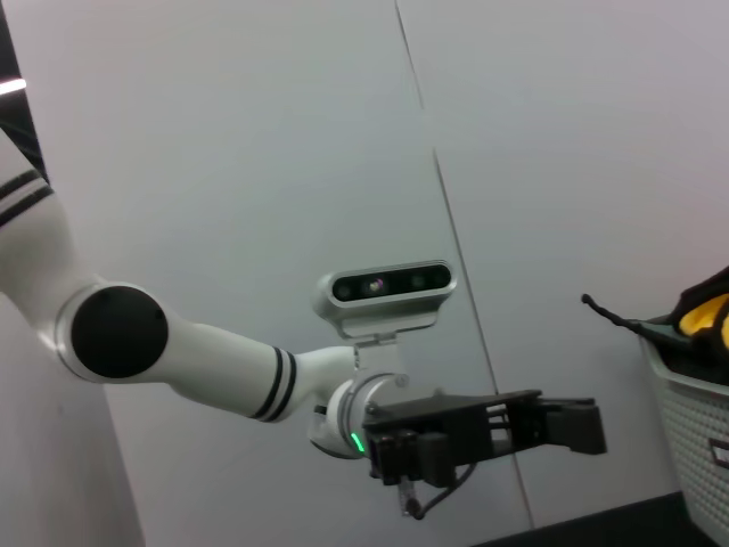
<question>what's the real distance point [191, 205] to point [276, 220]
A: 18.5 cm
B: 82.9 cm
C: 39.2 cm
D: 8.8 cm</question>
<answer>D</answer>
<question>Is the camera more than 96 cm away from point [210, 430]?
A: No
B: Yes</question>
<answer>A</answer>
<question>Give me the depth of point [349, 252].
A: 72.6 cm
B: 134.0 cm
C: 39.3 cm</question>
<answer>A</answer>
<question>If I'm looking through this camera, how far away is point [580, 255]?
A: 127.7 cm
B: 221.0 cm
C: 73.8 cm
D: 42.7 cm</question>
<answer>C</answer>
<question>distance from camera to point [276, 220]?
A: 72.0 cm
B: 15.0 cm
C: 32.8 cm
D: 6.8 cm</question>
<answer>A</answer>
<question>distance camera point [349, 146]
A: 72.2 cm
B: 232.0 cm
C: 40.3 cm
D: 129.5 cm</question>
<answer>A</answer>
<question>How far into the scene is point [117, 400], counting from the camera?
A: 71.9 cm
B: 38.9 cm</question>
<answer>A</answer>
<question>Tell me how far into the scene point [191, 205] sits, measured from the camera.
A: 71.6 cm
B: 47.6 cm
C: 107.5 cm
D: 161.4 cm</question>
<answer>A</answer>
